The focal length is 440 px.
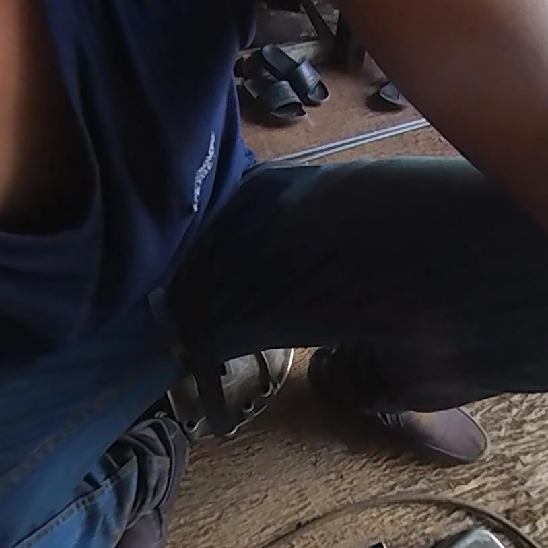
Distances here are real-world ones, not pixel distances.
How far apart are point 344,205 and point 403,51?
168 mm

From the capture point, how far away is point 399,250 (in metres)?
0.361

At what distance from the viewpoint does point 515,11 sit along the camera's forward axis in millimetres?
185

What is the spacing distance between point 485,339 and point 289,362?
1.370 ft

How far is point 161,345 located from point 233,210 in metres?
0.147

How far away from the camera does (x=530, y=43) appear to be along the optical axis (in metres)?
0.187

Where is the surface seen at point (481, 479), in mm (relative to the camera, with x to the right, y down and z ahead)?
(293, 290, 614)

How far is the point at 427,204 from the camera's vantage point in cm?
33.0

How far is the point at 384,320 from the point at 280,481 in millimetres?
338

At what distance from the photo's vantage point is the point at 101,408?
344 millimetres

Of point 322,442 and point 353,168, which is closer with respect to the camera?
point 353,168

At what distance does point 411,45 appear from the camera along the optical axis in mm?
215

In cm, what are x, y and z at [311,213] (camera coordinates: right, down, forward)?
(3.4, -5.5, 39.9)

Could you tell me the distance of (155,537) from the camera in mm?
500

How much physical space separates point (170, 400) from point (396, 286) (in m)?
0.363

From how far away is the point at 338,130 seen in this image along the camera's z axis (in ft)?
3.965

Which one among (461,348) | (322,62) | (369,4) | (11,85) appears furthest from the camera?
(322,62)

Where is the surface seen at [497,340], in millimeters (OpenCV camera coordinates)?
(166, 49, 324)

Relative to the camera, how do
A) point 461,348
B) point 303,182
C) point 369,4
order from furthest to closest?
point 303,182 > point 461,348 > point 369,4

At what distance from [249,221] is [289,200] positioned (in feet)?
0.150

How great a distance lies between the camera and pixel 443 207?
321 millimetres

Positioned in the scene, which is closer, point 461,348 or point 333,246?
point 461,348

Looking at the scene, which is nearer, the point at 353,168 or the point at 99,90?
the point at 99,90
